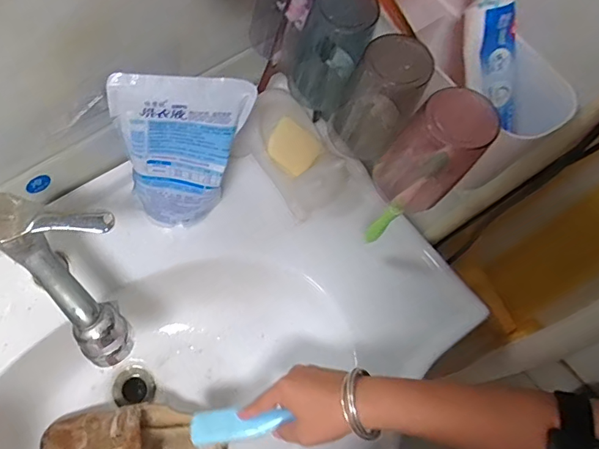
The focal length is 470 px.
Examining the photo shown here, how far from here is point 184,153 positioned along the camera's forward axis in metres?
0.460

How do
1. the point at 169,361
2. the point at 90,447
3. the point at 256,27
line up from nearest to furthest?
the point at 256,27 < the point at 90,447 < the point at 169,361

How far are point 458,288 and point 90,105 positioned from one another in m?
0.479

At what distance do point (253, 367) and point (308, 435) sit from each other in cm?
19.8

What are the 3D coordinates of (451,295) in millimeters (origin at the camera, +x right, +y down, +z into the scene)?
(179, 89, 620)

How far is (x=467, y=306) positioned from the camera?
0.616m

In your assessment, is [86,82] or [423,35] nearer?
[86,82]

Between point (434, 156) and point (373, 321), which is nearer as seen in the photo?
point (434, 156)

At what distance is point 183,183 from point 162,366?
29.0cm

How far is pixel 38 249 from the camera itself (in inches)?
15.79

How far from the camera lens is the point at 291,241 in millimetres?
604

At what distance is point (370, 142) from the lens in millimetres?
463

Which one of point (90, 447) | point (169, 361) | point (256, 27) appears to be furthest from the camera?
point (169, 361)

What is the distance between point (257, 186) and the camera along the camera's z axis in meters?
0.598

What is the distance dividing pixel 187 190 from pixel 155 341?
255 mm

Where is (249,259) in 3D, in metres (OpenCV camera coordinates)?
(-0.068, 0.047, 0.615)

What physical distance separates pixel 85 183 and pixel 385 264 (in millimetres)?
388

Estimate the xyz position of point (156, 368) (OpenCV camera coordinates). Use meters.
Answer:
(-0.202, 0.203, 0.624)

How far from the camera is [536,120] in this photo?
0.454 meters

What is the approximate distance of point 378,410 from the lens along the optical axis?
0.429 meters

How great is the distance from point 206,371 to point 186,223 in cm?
21.9

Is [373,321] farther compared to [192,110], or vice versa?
[373,321]

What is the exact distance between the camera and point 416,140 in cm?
42.6
